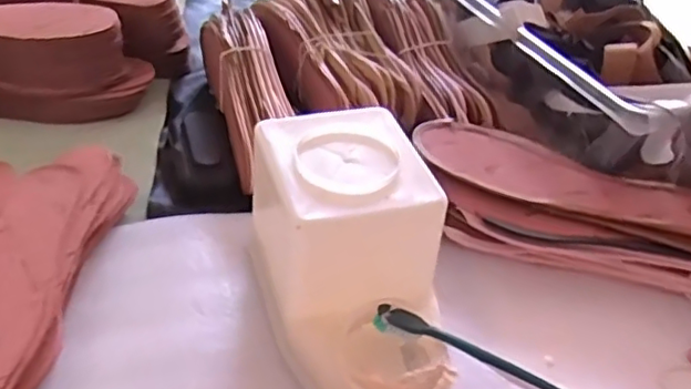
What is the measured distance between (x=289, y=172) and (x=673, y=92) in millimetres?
340

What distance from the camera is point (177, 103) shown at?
670mm

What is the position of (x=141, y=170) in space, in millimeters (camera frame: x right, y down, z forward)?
(-181, -22, 585)

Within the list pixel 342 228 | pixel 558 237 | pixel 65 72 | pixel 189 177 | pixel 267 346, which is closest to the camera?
pixel 342 228

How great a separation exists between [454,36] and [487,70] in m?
0.07

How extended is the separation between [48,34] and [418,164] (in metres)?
0.38

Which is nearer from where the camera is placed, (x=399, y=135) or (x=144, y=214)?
(x=399, y=135)

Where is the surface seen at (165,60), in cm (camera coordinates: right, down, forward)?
(-19.0, -14.1, 69.5)

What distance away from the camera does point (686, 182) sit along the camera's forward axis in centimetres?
54.7

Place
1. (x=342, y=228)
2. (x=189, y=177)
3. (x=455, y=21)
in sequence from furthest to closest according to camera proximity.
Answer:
1. (x=455, y=21)
2. (x=189, y=177)
3. (x=342, y=228)

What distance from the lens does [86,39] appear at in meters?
0.60

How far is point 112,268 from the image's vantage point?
0.48 m

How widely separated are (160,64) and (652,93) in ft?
1.55

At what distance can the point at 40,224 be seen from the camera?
474 millimetres

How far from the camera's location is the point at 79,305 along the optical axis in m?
0.46

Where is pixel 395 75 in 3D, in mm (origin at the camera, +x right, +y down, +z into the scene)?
(46, -109, 612)

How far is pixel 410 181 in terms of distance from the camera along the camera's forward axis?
41.0 cm

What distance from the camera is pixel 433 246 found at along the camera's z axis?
0.41 metres

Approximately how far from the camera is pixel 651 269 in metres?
0.51

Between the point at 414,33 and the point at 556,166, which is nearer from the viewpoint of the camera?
the point at 556,166

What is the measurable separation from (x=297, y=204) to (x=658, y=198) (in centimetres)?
29.9

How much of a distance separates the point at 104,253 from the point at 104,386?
0.12 m

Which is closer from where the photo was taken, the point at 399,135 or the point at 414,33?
the point at 399,135
